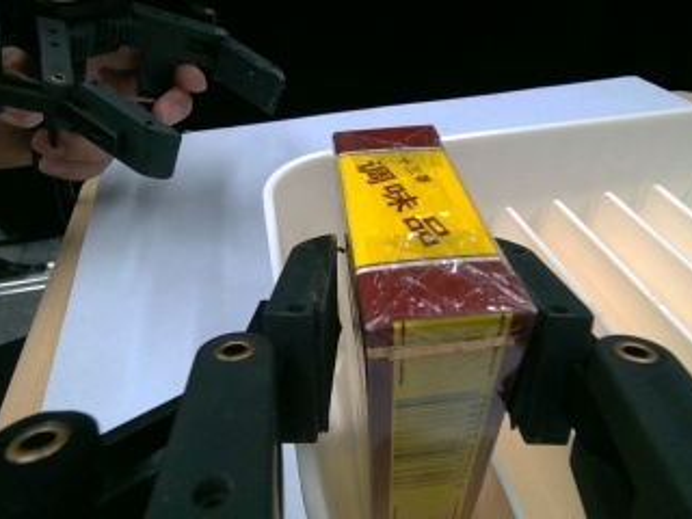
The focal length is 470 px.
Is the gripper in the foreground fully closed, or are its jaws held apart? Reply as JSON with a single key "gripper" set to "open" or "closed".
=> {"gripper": "open"}
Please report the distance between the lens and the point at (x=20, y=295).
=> 119.2 cm
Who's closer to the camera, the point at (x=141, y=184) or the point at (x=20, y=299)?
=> the point at (x=141, y=184)
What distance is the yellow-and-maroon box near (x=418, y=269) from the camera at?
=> 7.3 cm
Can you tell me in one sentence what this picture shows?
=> A black gripper holds a yellow and dark red box with Chinese writing over a white slotted container, while a hand holds another black gripper in the background.
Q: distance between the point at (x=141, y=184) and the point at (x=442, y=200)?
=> 30.4 cm
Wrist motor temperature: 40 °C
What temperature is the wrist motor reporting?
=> 40 °C
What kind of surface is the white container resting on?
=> A white-topped table
